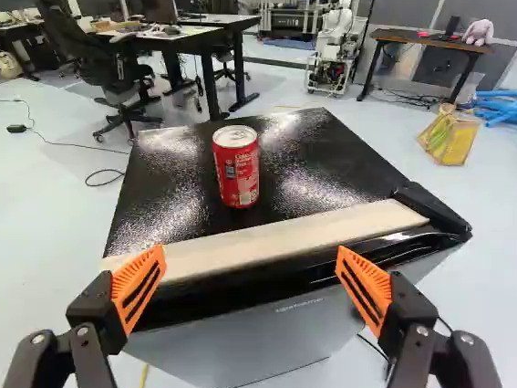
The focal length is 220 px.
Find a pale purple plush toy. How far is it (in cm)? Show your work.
Pixel: (480, 31)
Edges: (477, 21), (477, 45)
Size in pixels = 45 − 21 = 24 px
True size ≈ 21.0 cm
Depth = focal length × true size ÷ size in pixels = 220 × 21.0 ÷ 24 = 192.5 cm
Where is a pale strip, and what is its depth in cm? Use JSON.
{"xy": [278, 241], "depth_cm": 28.4}
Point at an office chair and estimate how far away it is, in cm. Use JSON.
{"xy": [99, 63], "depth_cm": 159.1}
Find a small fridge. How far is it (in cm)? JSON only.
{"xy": [334, 164], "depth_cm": 40.0}
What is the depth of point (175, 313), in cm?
24.3
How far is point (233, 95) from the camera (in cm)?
278.6
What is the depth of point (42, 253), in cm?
119.4
